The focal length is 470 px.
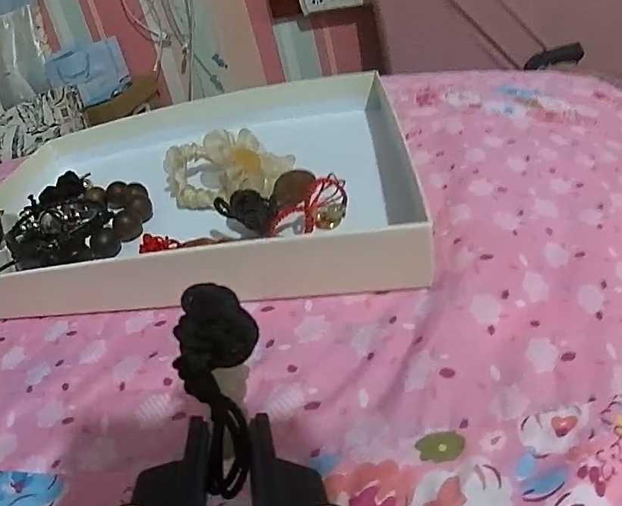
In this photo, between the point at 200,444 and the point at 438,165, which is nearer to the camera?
the point at 200,444

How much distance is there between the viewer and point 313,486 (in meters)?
0.09

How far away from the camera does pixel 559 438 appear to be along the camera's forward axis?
0.13 meters

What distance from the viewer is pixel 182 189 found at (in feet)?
0.99

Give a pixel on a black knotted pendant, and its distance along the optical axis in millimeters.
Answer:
[217,332], 115 millimeters

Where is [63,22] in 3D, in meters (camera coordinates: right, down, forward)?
(-0.592, -0.613, 0.970)

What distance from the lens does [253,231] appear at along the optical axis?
0.27 metres

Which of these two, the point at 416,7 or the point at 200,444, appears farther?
the point at 416,7

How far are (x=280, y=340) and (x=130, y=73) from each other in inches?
42.89

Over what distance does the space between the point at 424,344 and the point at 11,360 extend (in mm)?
203

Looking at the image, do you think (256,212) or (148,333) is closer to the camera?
(148,333)

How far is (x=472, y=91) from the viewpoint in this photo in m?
0.39

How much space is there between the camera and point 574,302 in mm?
180

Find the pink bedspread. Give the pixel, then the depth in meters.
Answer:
(566, 279), 0.191 meters

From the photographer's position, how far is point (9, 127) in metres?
0.69

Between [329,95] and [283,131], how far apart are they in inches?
2.12

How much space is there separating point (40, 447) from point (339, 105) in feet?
1.13

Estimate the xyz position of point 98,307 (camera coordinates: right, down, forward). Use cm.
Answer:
(-10.9, 2.7, 22.4)

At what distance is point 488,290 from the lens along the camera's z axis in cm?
19.2
